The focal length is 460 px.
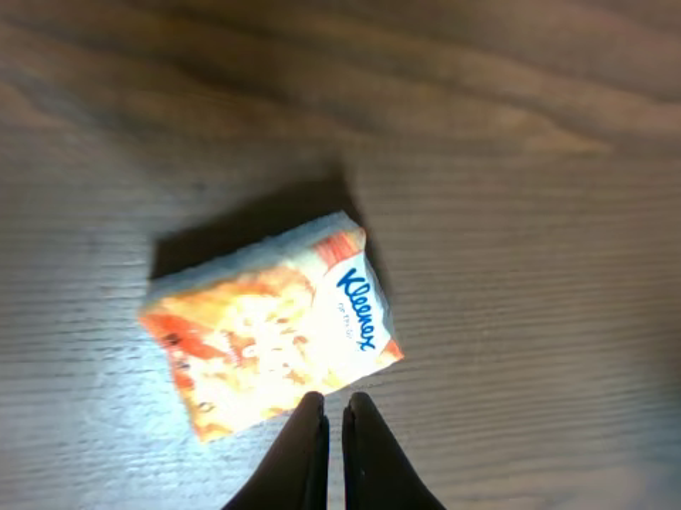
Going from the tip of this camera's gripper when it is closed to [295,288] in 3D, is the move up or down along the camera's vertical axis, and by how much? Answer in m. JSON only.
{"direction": "up", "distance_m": 0.024}

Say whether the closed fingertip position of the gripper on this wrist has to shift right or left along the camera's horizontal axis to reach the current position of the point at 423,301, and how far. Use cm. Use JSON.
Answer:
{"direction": "right", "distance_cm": 3.6}

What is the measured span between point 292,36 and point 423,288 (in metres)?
0.10

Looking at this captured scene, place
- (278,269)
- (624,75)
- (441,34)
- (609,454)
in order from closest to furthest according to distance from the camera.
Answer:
(278,269), (441,34), (624,75), (609,454)

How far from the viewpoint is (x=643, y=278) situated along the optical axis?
21.3cm

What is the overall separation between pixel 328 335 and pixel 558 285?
0.379 ft

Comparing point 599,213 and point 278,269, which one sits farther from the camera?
point 599,213

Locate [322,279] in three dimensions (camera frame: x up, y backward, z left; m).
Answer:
(-0.007, -0.134, 0.005)

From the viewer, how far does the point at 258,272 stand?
0.13 m

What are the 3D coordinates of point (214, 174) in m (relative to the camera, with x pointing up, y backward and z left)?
(0.025, -0.146, 0.040)

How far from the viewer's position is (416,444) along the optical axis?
20.5 cm

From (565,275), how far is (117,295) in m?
0.18

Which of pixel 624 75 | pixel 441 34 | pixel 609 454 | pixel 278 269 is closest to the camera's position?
pixel 278 269

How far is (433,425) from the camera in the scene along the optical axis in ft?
0.67

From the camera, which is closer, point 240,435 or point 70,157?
point 70,157

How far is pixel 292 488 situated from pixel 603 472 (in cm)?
25.7

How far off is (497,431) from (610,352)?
6.7 centimetres

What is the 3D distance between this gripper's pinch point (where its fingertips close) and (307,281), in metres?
0.05

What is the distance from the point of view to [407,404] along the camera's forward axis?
0.645 feet

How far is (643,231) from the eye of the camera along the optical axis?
8.05 inches

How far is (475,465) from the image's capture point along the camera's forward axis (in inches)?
8.67

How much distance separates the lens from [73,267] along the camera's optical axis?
0.467 feet

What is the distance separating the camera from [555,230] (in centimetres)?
19.0

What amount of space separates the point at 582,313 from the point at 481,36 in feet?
0.42

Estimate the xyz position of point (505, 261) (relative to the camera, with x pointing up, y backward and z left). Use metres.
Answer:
(-0.003, -0.188, -0.067)

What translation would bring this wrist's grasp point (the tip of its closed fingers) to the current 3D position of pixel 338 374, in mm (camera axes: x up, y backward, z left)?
(-4, -50, -2)

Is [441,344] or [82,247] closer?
[82,247]
